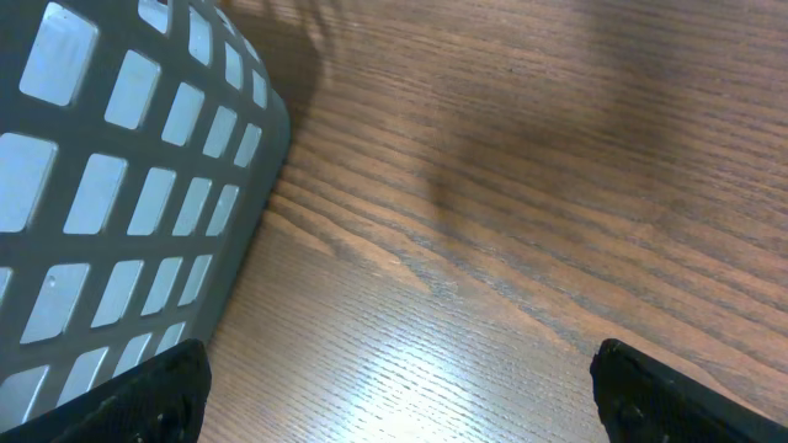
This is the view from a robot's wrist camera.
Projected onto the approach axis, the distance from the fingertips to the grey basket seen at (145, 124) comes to fifty-three millimetres.
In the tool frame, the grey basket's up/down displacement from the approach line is forty-five millimetres up.
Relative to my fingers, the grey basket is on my left.
